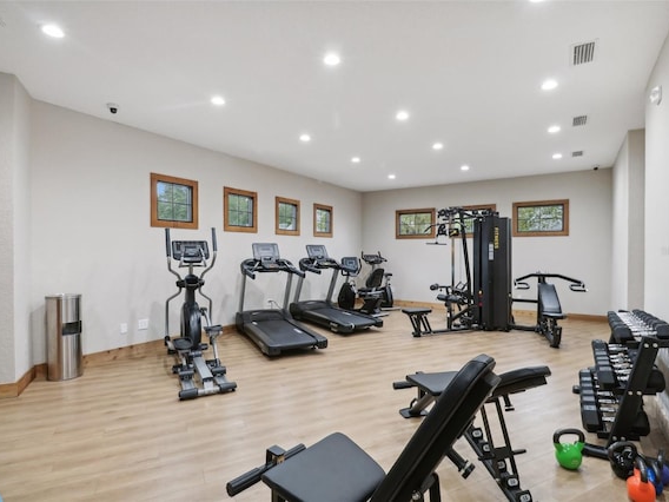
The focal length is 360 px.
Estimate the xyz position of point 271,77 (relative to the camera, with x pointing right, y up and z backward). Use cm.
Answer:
(-61, 167, -349)

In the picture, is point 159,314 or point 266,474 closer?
point 266,474

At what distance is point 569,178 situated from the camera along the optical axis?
7583 millimetres

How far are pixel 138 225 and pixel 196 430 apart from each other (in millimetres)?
3191

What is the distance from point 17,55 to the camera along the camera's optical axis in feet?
10.1

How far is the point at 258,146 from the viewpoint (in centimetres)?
573

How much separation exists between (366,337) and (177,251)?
10.4ft

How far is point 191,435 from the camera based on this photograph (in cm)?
266

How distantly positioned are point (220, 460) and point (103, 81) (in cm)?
359

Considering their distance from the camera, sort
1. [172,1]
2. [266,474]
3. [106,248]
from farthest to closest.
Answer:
[106,248], [172,1], [266,474]

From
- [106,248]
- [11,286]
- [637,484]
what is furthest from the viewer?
[106,248]

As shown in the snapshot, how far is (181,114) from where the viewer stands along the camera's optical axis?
14.5ft

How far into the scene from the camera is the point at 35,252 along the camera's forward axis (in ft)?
12.9

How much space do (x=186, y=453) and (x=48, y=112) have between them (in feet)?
13.1

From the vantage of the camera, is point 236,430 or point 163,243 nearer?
point 236,430

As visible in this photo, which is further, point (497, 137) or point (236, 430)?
point (497, 137)

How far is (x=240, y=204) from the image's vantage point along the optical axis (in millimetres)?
6490

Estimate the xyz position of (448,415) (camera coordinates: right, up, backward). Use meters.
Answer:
(0.34, -0.49, -1.10)

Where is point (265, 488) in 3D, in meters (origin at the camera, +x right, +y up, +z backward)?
(-0.39, -1.35, -2.07)

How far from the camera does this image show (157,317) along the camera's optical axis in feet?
16.6

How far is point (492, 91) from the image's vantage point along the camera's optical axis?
383 centimetres

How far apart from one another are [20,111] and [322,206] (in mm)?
5709

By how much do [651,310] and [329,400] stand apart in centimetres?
296
